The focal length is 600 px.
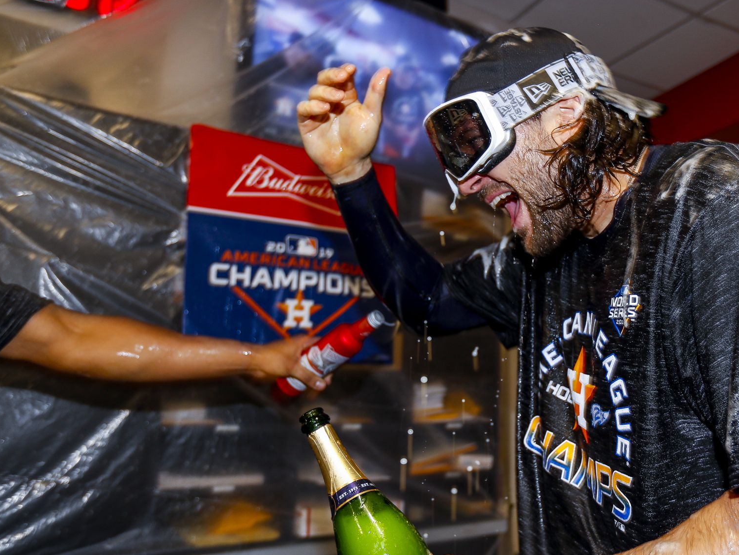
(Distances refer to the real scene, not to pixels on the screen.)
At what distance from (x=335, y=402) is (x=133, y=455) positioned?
2.03ft

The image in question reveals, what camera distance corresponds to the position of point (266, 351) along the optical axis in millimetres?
1506

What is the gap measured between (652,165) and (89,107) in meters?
1.53

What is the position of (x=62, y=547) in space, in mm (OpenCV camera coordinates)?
(-807, 716, 1625)

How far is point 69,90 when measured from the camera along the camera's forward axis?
174 centimetres

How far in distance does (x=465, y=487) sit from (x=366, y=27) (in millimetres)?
1721

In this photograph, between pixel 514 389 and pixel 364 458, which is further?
pixel 514 389

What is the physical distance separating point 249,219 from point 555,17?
1.90 m

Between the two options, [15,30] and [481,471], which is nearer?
[15,30]

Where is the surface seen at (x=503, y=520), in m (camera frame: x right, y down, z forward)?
(0.51, 0.92, 2.18)

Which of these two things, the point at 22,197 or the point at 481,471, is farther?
the point at 481,471

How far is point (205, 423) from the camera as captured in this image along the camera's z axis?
183 cm

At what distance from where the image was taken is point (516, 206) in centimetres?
107

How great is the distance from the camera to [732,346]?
0.61 metres

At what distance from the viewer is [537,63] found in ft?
3.31

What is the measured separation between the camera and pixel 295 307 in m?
1.93

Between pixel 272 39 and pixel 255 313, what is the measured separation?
91cm

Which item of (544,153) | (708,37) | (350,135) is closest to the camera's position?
(544,153)

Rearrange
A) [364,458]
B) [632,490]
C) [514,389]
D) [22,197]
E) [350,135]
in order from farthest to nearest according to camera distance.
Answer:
[514,389] > [364,458] > [22,197] > [350,135] > [632,490]

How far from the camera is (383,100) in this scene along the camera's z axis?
1187 millimetres

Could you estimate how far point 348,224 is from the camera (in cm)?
128

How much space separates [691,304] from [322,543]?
156 cm

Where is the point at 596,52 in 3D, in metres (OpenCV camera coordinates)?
(1.23, -1.21, 3.17)
